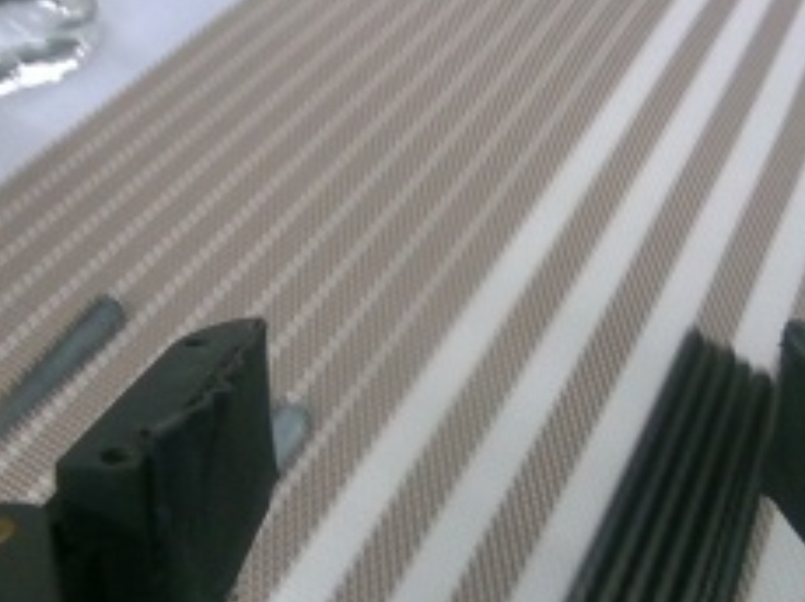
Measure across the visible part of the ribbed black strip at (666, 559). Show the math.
Physical span ≈ 3.1 cm
Endpoints: (601, 529), (734, 590)
Span in pixels = √((734 − 601)² + (590 − 529)²) = 146 px
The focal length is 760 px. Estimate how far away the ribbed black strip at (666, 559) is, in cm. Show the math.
Distance = focal length × physical span ÷ span in pixels = 760 × 3.1 ÷ 146 = 16.1 cm
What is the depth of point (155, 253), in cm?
22.1
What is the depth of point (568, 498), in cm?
17.7
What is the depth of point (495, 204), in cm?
23.4
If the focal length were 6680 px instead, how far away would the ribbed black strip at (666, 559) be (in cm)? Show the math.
Distance = focal length × physical span ÷ span in pixels = 6680 × 3.1 ÷ 146 = 141.8 cm
